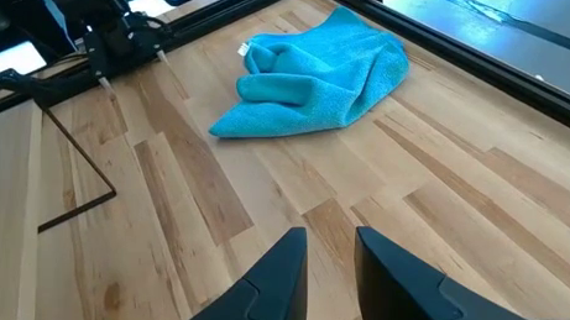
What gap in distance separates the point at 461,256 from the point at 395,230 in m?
0.061

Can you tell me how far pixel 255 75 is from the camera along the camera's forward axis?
0.529 meters

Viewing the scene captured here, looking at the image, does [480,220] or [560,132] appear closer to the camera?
[480,220]

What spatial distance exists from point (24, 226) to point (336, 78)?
1.176 feet

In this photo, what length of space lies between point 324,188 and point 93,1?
1.531ft

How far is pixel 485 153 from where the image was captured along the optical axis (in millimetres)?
401

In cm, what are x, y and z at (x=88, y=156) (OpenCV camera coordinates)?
(-27.0, -0.5, 56.0)

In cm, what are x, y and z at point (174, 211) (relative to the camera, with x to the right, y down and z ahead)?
(-12.2, 5.8, 45.1)

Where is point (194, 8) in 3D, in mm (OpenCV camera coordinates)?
(-184, -311, 839)

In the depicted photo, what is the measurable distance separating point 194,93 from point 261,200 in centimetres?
25.8

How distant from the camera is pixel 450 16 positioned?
223.6 centimetres

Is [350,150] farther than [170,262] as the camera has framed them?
Yes

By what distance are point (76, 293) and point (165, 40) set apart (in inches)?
18.95

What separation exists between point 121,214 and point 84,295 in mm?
101

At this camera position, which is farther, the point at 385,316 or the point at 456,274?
the point at 456,274

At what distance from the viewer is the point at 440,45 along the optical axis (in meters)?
0.530

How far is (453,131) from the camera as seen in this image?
1.420 ft

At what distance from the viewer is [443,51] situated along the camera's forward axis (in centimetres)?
52.7

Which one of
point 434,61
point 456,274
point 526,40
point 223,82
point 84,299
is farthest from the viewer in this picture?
point 526,40

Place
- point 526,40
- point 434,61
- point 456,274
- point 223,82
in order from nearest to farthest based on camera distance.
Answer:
point 456,274, point 434,61, point 223,82, point 526,40

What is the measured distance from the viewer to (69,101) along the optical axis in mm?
692

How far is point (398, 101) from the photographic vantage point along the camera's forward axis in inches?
19.25

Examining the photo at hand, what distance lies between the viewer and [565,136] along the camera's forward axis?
0.392 m
